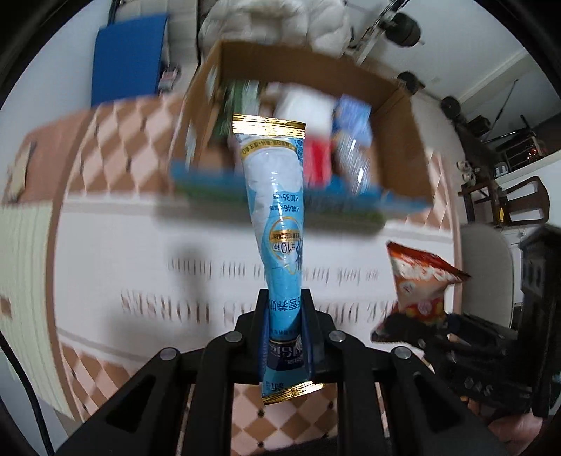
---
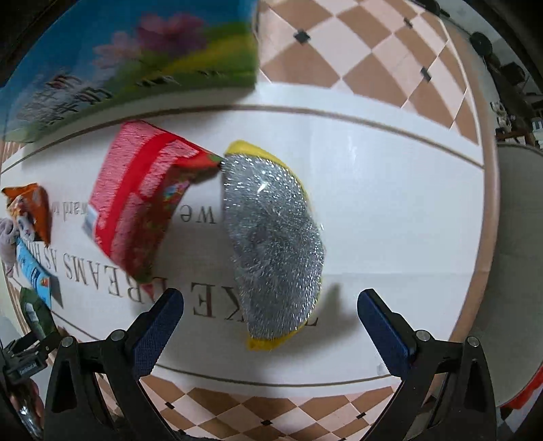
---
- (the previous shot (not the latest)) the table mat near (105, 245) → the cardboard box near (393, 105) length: 56 centimetres
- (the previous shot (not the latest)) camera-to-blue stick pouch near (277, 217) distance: 11 centimetres
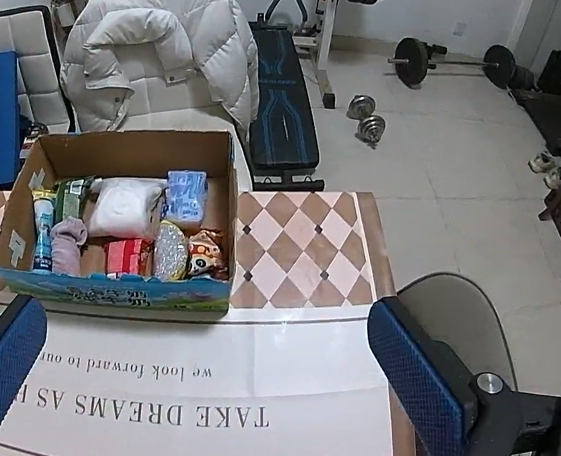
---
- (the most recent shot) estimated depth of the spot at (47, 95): 103 centimetres
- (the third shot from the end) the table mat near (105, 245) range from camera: 25 centimetres
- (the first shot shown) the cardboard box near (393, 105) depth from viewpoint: 31 centimetres
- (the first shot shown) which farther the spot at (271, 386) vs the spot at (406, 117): the spot at (406, 117)
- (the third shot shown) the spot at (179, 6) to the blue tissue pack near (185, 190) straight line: 67 centimetres
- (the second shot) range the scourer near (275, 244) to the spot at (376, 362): 17 centimetres
